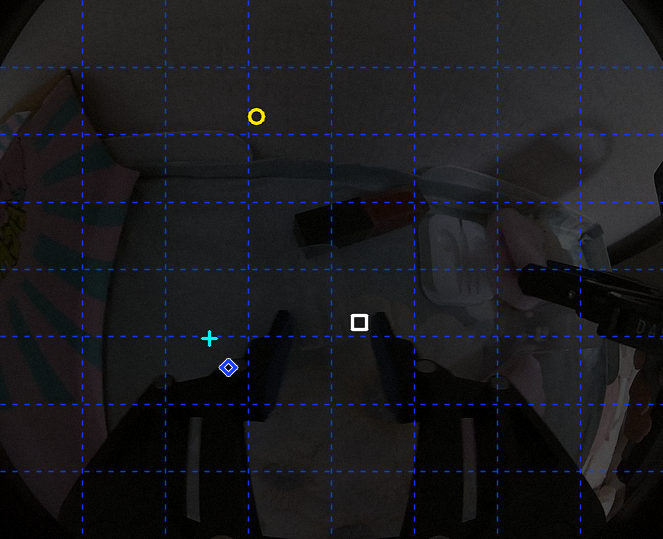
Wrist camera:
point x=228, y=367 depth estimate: 7.9 cm
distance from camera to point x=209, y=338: 11.4 cm
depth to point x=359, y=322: 13.3 cm
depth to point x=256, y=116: 11.5 cm
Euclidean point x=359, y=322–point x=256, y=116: 12.3 cm
